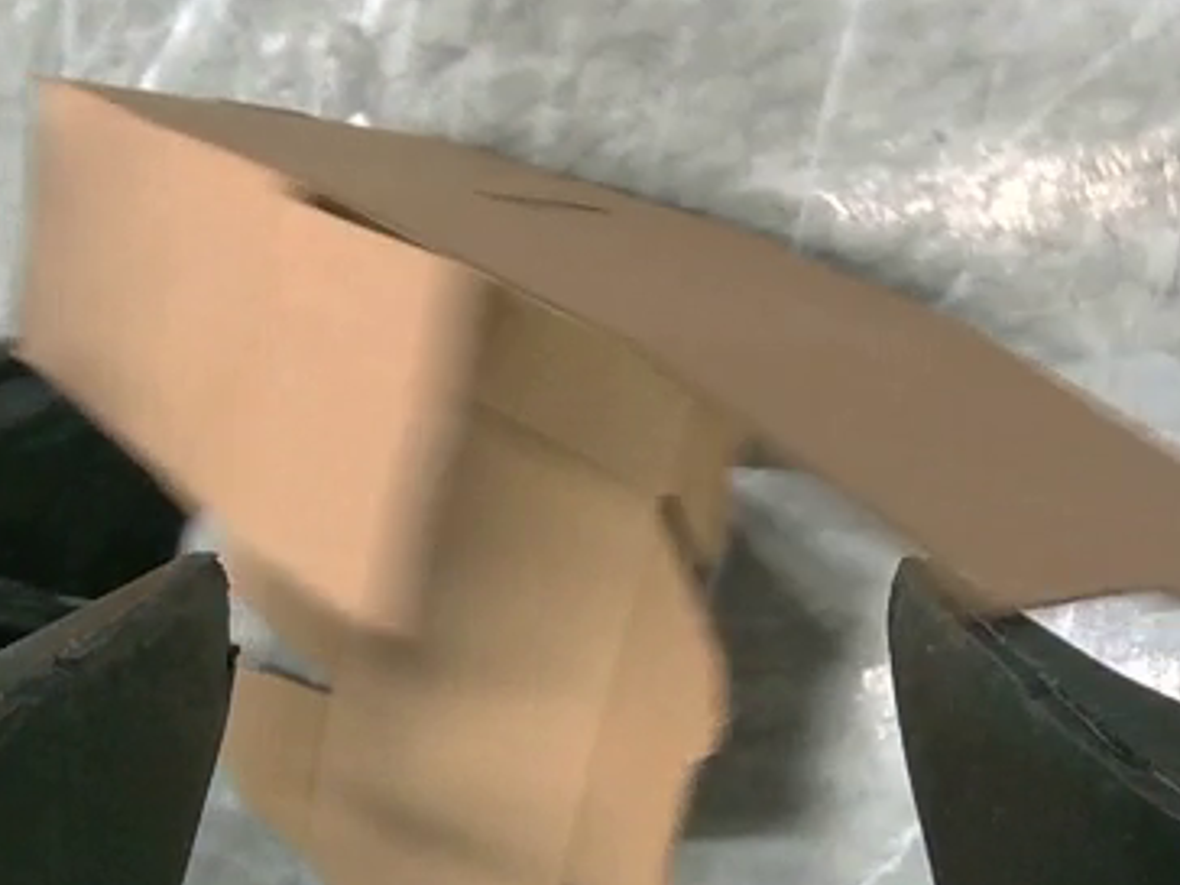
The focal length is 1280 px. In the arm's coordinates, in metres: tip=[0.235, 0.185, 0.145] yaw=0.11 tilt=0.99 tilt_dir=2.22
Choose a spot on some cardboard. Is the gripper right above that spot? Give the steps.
Cardboard: at (487, 426)
Where the gripper would land: (991, 486)
Offset right in the image ≈ -0.126 m
Offset up in the image ≈ 0.008 m
Image right, in the arm's axes = (cos(yaw), sin(yaw)) = (cos(0.11), sin(0.11)) = (0.994, 0.110)
Image up, in the arm's axes = (-sin(yaw), cos(yaw)) = (-0.110, 0.994)
Move = offset right × image right + offset up × image up = -0.126 × (0.994, 0.110) + 0.008 × (-0.110, 0.994) = (-0.126, -0.006) m
Target = tip + move = (0.235, 0.185) + (-0.126, -0.006) = (0.109, 0.179) m
Length of the move = √((-0.126)² + (-0.006)²) = 0.126 m
Lined up (within 0.02 m)? 0.126 ≥ 0.02, so no
